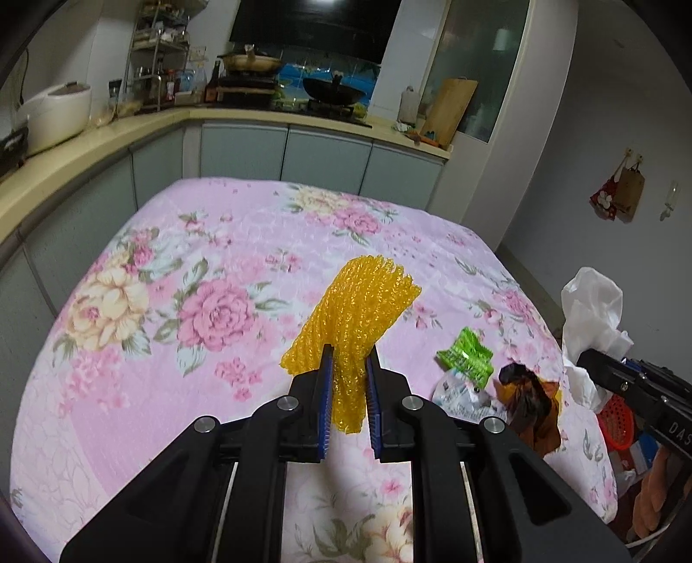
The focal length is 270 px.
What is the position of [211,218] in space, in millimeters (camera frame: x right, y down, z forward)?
(-185, -96, 326)

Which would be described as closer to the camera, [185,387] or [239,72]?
[185,387]

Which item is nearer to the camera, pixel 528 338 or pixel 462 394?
pixel 462 394

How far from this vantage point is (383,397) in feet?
0.267

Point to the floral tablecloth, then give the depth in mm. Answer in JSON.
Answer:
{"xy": [172, 282], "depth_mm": 232}

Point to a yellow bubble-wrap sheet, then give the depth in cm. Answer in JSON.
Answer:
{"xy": [355, 312], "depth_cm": 11.1}

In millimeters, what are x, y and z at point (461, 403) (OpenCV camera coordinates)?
(91, 91, 183)

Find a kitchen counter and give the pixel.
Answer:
(86, 143)

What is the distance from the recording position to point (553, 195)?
5.516 ft

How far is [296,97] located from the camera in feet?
4.063

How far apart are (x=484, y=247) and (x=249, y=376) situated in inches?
20.33

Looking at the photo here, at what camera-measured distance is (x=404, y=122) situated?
1.367 meters

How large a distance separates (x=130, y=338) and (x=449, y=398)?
0.898 feet

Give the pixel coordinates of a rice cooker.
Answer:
[51,112]

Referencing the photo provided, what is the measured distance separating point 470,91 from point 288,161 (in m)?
0.908

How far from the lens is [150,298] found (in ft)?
0.689

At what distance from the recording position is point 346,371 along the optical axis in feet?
0.349

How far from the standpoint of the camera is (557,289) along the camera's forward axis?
1730 millimetres

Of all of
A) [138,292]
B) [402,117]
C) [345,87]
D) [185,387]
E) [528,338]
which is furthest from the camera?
[402,117]

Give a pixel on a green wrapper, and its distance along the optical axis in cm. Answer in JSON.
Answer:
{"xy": [466, 357], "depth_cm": 22.8}

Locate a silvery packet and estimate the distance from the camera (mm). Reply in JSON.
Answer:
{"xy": [454, 393], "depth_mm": 186}

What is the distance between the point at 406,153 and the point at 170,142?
0.978 meters

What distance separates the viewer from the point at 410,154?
1076 mm
